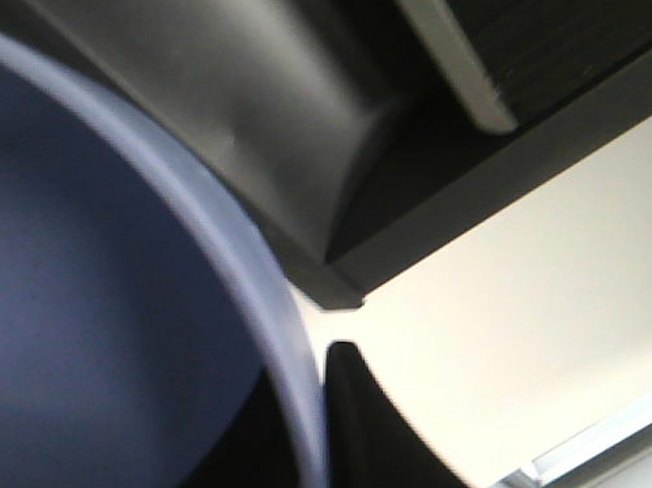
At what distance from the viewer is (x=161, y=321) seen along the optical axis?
0.15 meters

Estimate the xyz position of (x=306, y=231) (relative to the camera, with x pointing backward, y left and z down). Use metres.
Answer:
(-0.341, 0.011, -0.007)

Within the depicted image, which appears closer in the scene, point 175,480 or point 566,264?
point 175,480

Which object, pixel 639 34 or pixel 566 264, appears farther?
pixel 566 264

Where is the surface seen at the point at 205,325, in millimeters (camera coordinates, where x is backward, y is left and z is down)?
(-141, 26, 18)

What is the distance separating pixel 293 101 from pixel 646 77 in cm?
16.5

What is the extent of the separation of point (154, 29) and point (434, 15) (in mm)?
123

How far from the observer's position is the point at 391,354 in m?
0.56

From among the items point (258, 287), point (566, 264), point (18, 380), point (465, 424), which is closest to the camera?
point (258, 287)

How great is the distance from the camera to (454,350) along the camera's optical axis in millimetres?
582

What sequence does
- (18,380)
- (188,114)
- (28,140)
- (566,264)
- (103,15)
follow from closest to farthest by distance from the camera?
(28,140) < (18,380) < (103,15) < (188,114) < (566,264)

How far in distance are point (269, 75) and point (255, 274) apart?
0.24 metres

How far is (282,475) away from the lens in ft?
0.24

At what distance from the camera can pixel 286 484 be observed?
0.07 metres

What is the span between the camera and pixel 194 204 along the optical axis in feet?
0.31

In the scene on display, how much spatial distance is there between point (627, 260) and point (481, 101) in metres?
0.34

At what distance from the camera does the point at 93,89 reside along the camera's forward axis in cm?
10.0

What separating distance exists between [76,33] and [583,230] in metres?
0.40

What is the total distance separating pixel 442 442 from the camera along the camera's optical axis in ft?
2.23

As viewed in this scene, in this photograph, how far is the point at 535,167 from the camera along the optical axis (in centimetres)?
29.2

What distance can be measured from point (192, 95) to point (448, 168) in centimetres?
12.6

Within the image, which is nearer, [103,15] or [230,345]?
[230,345]

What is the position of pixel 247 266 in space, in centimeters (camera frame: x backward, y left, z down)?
(-9.4, 1.2, 0.3)
